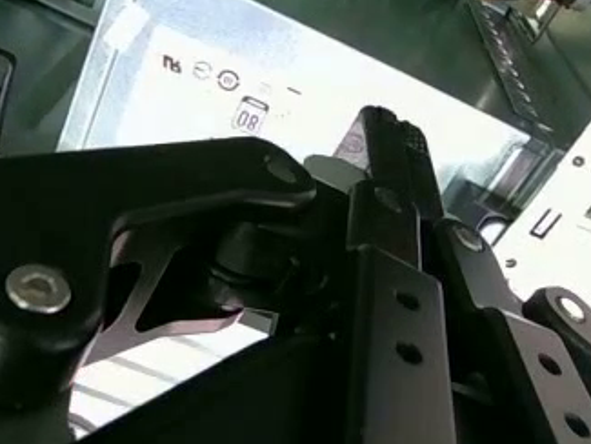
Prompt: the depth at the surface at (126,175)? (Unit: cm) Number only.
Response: 9.8

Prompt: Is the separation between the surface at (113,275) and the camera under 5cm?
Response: Nope.

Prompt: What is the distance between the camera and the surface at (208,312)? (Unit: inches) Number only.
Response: 4.3

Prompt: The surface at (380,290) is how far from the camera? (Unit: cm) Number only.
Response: 9.2

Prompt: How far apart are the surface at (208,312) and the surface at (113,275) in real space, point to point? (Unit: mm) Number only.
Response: 18

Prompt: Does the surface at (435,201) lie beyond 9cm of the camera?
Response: Yep.

